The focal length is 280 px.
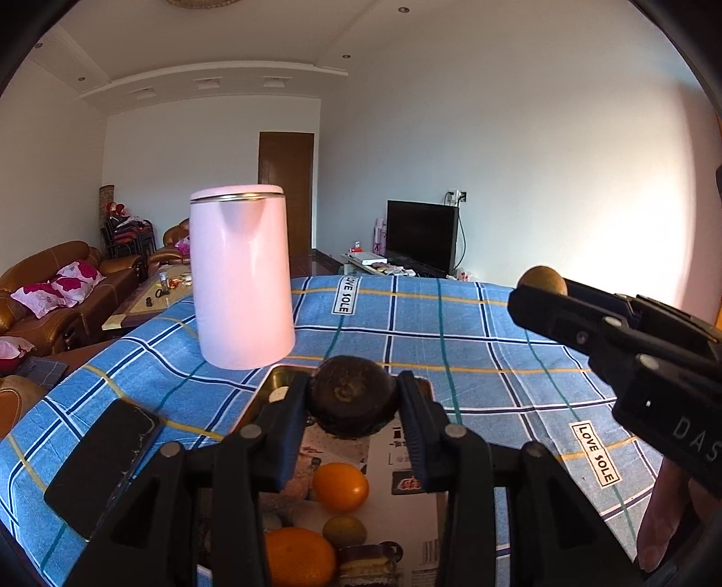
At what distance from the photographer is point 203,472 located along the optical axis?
0.060 meters

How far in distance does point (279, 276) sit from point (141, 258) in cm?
345.2

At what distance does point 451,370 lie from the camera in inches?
12.78

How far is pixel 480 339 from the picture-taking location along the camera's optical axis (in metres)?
0.392

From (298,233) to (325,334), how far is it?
4203 millimetres

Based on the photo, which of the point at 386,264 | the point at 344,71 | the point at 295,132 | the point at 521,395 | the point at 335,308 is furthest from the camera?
the point at 295,132

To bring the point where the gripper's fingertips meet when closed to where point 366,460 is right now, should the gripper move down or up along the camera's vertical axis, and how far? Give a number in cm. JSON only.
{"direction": "down", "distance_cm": 9.0}

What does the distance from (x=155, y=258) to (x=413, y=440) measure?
138.59 inches

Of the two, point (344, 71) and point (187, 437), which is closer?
point (187, 437)

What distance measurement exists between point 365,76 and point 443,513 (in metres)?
3.596

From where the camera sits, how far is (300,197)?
4.119 meters

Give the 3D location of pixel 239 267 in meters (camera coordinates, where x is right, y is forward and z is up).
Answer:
(-0.123, 0.279, 0.045)

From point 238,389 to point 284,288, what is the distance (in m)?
0.135

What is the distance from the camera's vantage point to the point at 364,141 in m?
2.652

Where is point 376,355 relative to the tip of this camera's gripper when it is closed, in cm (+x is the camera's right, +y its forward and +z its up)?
(3.1, 22.5, -2.6)

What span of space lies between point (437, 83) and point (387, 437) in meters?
2.354

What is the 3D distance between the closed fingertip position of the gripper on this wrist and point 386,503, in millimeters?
114

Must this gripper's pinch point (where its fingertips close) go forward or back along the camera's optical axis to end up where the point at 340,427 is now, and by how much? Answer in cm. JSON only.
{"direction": "back", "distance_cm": 3.5}

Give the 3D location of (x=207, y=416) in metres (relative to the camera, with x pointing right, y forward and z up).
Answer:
(-0.144, 0.231, -0.106)

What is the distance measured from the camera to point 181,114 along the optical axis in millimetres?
2713

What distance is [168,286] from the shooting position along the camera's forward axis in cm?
150.2

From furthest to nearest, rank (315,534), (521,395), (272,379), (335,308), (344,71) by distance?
(344,71) > (335,308) > (521,395) > (272,379) > (315,534)

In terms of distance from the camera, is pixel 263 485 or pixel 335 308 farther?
pixel 335 308

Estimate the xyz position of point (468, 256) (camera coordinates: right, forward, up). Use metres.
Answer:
(0.762, 1.696, 0.346)

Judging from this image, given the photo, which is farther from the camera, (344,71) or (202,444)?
(344,71)

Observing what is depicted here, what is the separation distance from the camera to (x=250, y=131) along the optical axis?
10.972 ft

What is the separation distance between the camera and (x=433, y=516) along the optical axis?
0.491 feet
